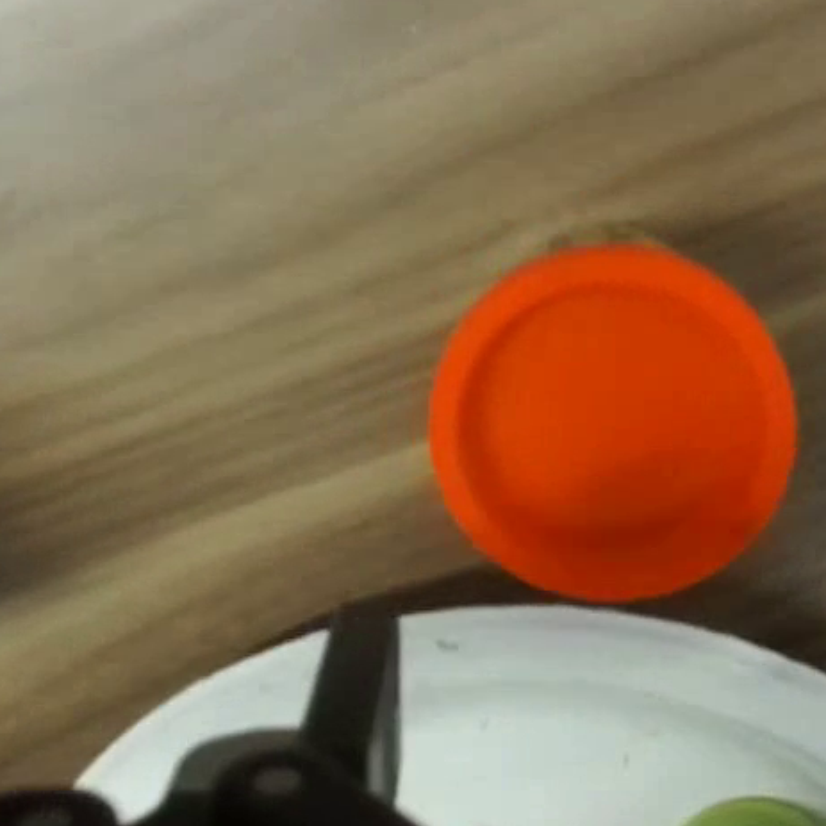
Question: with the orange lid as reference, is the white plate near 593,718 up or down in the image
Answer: down

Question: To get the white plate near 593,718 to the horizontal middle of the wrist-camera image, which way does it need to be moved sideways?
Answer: left

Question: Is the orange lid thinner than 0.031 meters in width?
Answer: Nope.

